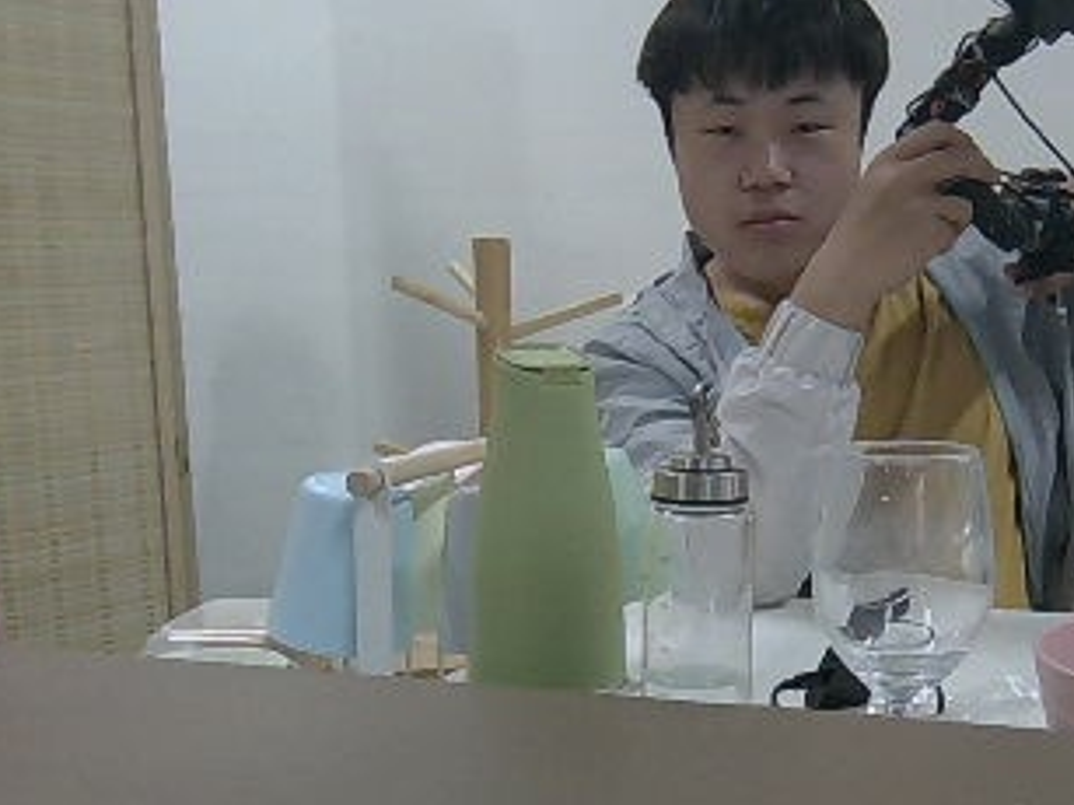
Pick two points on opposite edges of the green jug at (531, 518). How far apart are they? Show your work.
Physical size ≈ 5.8 cm
Opposite edges: (481, 518), (613, 518)
Size in pixels = 613 - 481 = 132 px
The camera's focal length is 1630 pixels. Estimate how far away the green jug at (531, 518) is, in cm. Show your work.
Depth = focal length * physical size / size in pixels = 1630 * 5.8 / 132 = 71.6 cm
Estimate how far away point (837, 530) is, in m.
0.695
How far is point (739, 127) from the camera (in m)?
1.328
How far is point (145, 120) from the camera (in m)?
1.946
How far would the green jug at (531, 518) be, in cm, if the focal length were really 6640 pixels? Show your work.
Depth = focal length * physical size / size in pixels = 6640 * 5.8 / 132 = 291.8 cm
